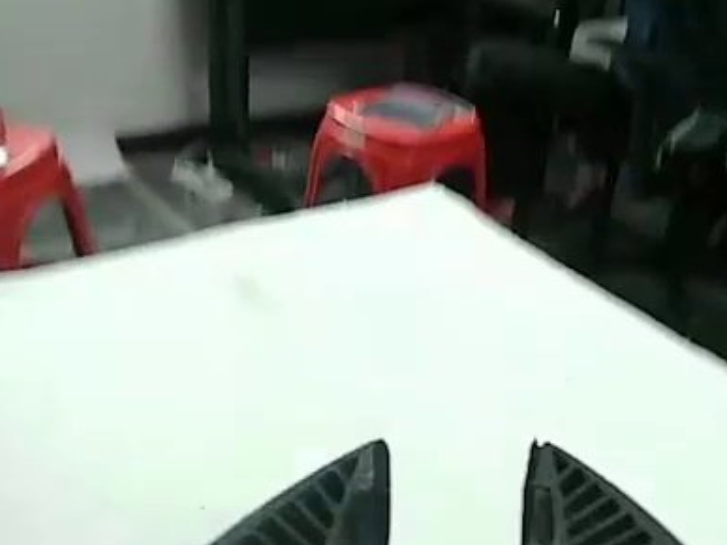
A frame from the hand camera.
Question: Depth estimate for pixel <177, 303>, please.
Answer: 50.5 centimetres

Question: Depth estimate for pixel <433, 232>, please.
Answer: 60.4 centimetres

Question: Depth estimate for pixel <66, 290>, please.
Answer: 50.9 centimetres

Question: Depth estimate for pixel <145, 46>, please.
Answer: 207.6 centimetres

Question: Depth estimate for pixel <346, 376>, please.
Answer: 45.5 centimetres

Question: Depth estimate for pixel <151, 421>, please.
Answer: 41.6 centimetres

Question: In this picture, how far from the camera is pixel <87, 130>?
Answer: 209.6 centimetres

